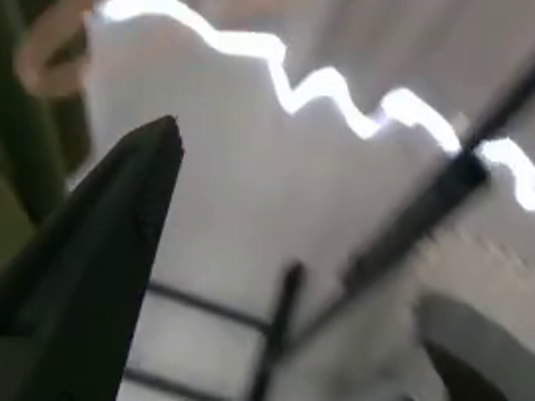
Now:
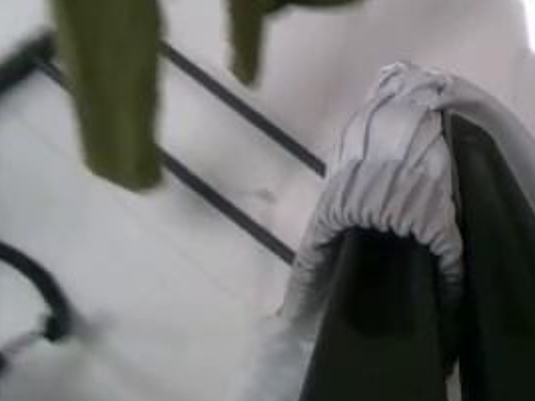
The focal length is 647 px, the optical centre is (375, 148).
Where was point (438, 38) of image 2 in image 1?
[198, 117]
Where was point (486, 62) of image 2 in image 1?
[248, 127]
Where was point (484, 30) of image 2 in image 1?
[239, 97]
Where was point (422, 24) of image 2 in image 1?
[180, 108]
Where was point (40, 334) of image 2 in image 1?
out of view
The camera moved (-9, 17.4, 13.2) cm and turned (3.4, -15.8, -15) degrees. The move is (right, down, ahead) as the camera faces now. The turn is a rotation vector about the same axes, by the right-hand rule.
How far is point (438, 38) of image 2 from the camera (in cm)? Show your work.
Same point in image 1: (198, 117)
Lens distortion: small
Without the rotation = (198, 117) rotated by (-3.4, 15.8, 15) degrees = (387, 135)
Parallax in y = 135 - 38 = 97 px
Pixels from centre = 135 - 148 = -13 px
Depth = (focal length * move down - pixels from centre * move ahead) / parallax = (647 * 17.4 - (-13) * 13.2) / 97 = (11257.8 - (-171.6)) / 97 = 11429.4 / 97 = 117.8 cm
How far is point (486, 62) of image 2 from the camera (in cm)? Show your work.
Same point in image 1: (248, 127)
Lens distortion: small
Without the rotation = (248, 127) rotated by (-3.4, 15.8, 15) degrees = (431, 157)
Parallax in y = 157 - 62 = 95 px
Pixels from centre = 157 - 148 = 9 px
Depth = (focal length * move down - pixels from centre * move ahead) / parallax = (647 * 17.4 - 9 * 13.2) / 95 = (11257.8 - 118.8) / 95 = 11139 / 95 = 117.3 cm
